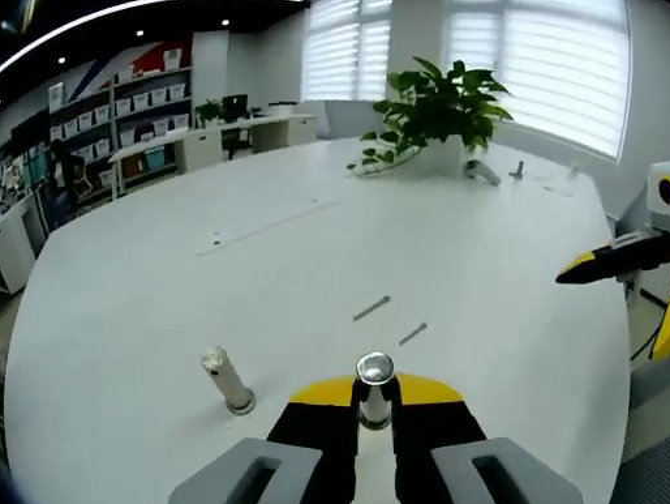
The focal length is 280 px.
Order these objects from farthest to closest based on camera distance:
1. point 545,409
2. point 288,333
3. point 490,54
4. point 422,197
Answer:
point 490,54 → point 422,197 → point 288,333 → point 545,409

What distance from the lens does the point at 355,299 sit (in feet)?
1.00

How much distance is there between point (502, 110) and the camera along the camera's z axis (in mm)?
582

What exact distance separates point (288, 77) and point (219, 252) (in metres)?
4.49

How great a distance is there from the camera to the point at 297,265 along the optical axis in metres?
0.36

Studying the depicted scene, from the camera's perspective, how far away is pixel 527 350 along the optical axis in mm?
220

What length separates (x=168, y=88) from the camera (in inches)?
135.00

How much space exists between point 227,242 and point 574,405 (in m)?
0.50

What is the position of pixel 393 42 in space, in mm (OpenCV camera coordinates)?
(534, -2243, 2285)

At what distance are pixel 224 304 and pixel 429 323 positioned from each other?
0.750 ft

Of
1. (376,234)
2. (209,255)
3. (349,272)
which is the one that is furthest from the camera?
(376,234)

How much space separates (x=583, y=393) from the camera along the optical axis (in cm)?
15.9

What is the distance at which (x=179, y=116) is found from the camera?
3767 millimetres

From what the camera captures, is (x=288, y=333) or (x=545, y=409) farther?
(x=288, y=333)

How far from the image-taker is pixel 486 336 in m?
0.25

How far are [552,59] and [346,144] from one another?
1.95 m

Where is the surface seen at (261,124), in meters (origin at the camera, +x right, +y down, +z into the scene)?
(-0.991, -1.629, 3.230)

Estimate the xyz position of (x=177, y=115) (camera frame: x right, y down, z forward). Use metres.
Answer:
(-2.772, -2.299, 3.771)

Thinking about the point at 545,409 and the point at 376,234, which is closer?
the point at 545,409

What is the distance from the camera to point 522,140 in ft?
5.69

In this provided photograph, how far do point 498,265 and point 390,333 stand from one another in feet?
0.70

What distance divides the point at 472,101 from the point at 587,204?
0.55 meters
